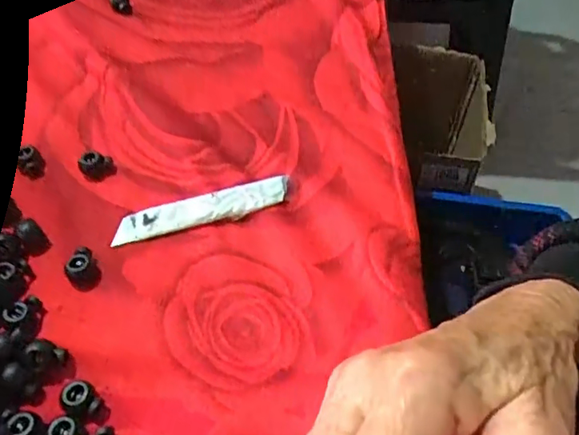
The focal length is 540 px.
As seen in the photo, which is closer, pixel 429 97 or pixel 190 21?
pixel 190 21

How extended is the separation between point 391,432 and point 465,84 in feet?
2.46

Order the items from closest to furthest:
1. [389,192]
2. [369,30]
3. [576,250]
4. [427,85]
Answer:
[576,250] → [389,192] → [369,30] → [427,85]

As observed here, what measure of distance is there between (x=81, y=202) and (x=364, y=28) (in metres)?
0.25

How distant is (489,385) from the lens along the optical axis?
0.537 feet

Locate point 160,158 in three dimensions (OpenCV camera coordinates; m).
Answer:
(-0.081, -0.037, 0.341)

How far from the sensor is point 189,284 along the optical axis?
285 millimetres

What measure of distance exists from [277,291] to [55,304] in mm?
114

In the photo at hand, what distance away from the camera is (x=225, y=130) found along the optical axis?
36.0cm

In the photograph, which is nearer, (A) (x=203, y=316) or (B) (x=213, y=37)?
(A) (x=203, y=316)

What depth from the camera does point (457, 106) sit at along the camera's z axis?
0.85m

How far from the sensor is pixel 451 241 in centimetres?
69.1

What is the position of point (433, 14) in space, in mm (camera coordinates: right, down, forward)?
(243, -341, 915)

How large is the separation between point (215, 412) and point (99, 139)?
0.638 ft

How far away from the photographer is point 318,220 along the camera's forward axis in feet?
1.03

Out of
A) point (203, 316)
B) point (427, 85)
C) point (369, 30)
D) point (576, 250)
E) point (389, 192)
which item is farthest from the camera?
point (427, 85)

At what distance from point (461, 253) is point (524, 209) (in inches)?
3.67

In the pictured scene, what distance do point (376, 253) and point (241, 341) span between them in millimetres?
89

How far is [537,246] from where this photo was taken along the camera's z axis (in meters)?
0.27

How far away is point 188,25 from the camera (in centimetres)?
43.6

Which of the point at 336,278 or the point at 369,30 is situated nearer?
the point at 336,278

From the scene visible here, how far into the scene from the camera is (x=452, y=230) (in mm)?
681

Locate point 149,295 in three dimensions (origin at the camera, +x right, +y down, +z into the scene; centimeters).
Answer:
(-7.2, 4.0, 28.1)
